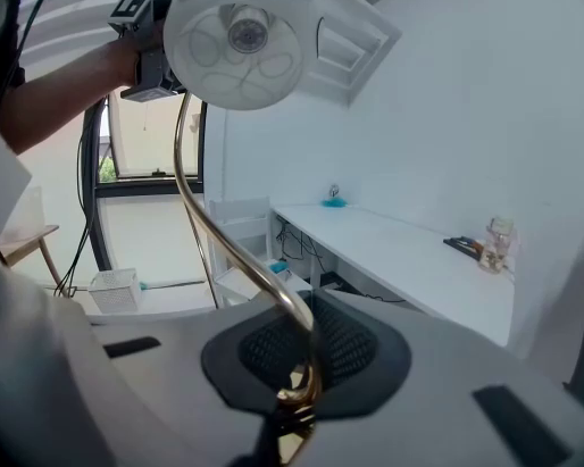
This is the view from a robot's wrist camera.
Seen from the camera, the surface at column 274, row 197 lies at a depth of 1.14 m.
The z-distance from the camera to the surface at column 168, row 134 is 1.16 m.
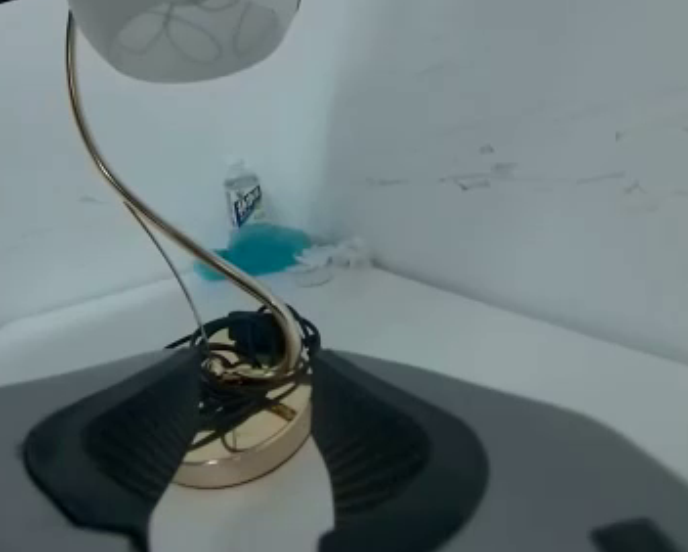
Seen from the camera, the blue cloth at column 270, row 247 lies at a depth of 0.48 m.
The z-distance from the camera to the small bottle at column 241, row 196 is 0.48 m.
